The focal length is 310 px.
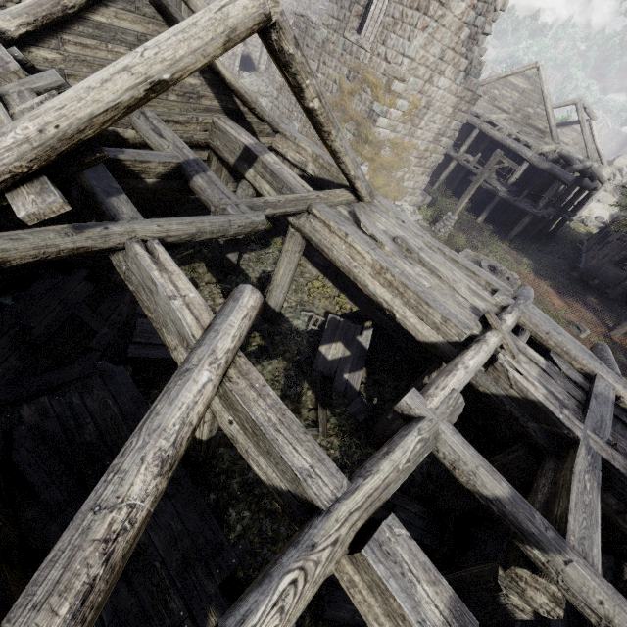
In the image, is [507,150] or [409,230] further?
[507,150]

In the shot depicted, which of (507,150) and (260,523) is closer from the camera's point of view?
(260,523)

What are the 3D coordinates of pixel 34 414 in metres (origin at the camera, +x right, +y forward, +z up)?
(-4.64, 5.22, -1.69)

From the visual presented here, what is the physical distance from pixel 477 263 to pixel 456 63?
883cm

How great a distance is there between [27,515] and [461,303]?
796 centimetres

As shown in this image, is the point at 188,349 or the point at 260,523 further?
the point at 260,523

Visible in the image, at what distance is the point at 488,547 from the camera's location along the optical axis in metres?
6.18

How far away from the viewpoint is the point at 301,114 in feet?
56.1

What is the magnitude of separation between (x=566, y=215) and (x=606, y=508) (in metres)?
24.0

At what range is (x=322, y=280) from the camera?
450 inches

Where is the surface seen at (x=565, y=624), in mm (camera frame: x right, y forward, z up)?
(4470, 5555, -5511)

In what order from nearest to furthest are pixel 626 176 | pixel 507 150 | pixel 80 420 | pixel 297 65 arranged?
pixel 297 65, pixel 80 420, pixel 507 150, pixel 626 176

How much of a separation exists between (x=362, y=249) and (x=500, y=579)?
5.42 m

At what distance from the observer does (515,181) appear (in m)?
22.1

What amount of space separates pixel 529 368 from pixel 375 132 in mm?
11978

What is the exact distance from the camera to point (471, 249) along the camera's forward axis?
1803cm

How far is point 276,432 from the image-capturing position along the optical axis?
324 centimetres

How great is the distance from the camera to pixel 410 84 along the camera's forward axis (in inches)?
505

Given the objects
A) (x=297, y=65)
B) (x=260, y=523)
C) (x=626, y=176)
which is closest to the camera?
(x=297, y=65)

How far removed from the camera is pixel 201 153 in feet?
31.0

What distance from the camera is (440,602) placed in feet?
8.72

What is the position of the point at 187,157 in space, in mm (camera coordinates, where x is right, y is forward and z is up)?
(-2673, 6656, 3318)

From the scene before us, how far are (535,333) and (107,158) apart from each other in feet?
26.9
